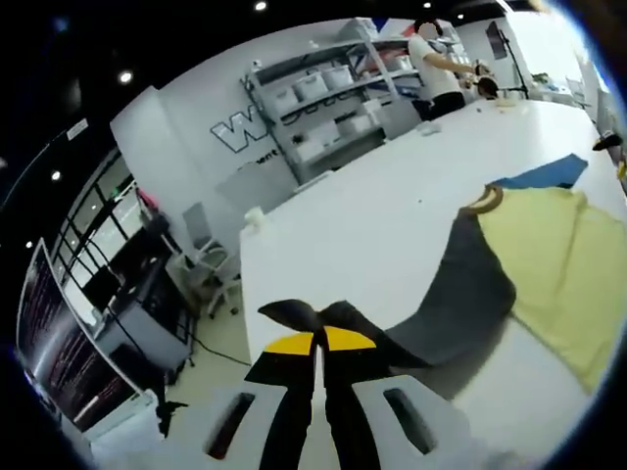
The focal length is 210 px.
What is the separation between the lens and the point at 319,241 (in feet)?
1.738

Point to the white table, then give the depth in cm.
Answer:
[362,220], 51.0 cm

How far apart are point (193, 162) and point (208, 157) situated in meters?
0.207

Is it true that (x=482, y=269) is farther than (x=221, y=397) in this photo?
Yes

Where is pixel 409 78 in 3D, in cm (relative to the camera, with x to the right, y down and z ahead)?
(155.2, -263.8, 254.8)

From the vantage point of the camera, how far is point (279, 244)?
2.037 ft

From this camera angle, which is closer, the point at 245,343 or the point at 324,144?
the point at 245,343

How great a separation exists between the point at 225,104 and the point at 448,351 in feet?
9.089

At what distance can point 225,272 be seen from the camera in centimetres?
222.1

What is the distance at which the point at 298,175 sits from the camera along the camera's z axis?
252.7 cm

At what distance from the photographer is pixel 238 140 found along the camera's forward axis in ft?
7.162

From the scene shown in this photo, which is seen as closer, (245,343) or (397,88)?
(245,343)

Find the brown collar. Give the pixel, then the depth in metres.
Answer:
(482, 201), 0.331 metres

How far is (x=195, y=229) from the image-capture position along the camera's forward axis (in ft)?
5.849

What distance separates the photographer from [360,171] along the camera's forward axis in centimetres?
82.2

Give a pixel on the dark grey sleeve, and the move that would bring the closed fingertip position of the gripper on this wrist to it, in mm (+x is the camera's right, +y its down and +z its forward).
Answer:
(460, 299), offset (197, 37, 100)

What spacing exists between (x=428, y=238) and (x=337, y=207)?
0.343 meters

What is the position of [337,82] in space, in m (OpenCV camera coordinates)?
(0.212, -1.603, 1.775)

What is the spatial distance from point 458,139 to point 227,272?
2.417m

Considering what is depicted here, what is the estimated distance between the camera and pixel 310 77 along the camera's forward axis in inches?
65.08
